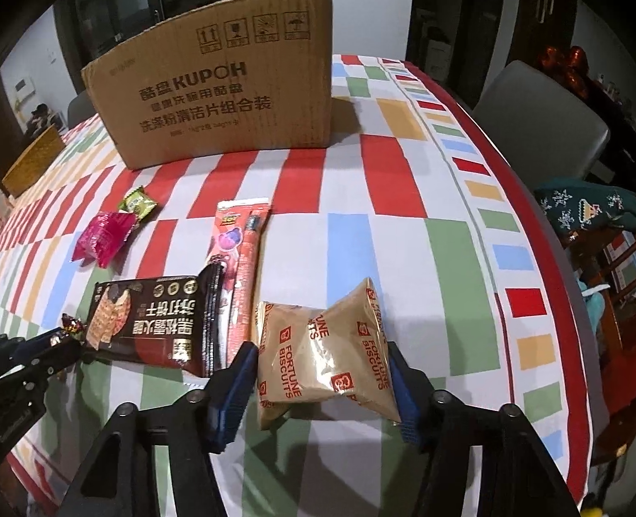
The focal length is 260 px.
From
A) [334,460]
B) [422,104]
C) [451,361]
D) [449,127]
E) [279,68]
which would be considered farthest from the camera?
[422,104]

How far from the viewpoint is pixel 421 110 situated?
28.6 cm

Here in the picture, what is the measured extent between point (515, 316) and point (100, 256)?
0.993ft

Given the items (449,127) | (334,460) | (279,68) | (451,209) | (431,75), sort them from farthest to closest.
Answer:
(431,75)
(449,127)
(451,209)
(279,68)
(334,460)

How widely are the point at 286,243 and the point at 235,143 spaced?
0.411ft

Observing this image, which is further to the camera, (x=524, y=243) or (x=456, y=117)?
(x=456, y=117)

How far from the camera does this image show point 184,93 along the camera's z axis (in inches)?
6.38

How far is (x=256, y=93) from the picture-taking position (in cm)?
17.2

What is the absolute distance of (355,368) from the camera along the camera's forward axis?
0.267ft

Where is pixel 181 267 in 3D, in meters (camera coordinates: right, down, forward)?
(-0.094, 0.005, 0.159)

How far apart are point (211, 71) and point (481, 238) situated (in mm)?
247

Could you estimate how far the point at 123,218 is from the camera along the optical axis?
0.540ft

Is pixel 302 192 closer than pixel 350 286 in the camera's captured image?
No

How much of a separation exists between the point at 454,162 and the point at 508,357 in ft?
0.616

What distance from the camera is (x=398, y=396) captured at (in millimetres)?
82

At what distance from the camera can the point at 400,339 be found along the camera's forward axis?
0.130 metres

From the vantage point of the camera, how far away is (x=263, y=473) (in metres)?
0.091

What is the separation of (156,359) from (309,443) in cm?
8.8

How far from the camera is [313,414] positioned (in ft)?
0.359

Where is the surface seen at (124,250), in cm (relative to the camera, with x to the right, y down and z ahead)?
(-16.1, -1.0, 16.9)

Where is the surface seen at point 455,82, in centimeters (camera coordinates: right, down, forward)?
(167.4, -220.9, 225.7)

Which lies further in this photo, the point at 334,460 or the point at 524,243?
the point at 524,243

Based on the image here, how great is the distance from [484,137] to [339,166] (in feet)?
0.733
